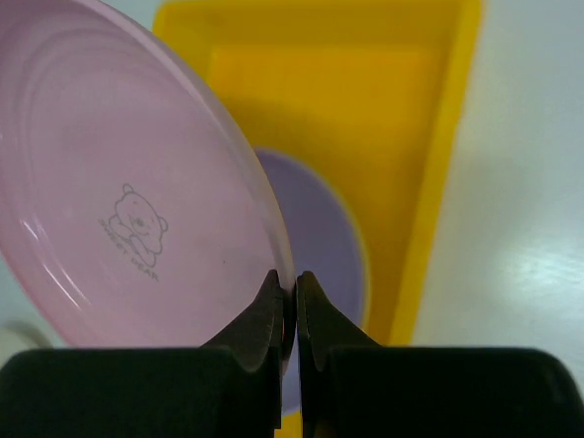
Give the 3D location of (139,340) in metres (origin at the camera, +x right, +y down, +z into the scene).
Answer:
(-0.078, 0.062, 0.197)

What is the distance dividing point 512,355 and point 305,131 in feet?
0.94

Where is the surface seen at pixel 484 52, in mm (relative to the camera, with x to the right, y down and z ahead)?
(127, -110, 253)

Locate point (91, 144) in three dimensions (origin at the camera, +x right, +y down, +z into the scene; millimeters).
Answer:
(-86, -32, 168)

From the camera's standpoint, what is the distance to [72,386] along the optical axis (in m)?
0.03

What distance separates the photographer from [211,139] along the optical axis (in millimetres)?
139

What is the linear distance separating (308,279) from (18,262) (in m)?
0.17

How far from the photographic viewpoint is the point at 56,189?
189mm

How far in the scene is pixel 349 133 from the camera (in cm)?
29.2

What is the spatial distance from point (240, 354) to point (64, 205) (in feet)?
0.52

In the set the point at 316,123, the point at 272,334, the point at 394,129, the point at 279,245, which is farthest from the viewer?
the point at 316,123

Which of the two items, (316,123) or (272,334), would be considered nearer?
(272,334)

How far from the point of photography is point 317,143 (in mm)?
304

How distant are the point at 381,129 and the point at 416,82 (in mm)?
39

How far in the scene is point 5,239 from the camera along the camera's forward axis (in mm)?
204

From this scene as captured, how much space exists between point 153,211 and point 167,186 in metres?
0.02

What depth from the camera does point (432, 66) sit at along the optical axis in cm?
26.5

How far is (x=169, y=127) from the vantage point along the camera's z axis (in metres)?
0.14

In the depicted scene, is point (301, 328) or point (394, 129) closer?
point (301, 328)

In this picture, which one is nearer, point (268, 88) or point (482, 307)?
point (482, 307)

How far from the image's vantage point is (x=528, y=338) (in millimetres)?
238

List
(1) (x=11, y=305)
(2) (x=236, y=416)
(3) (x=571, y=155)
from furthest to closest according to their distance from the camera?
(1) (x=11, y=305)
(3) (x=571, y=155)
(2) (x=236, y=416)

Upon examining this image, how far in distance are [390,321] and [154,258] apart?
0.568ft
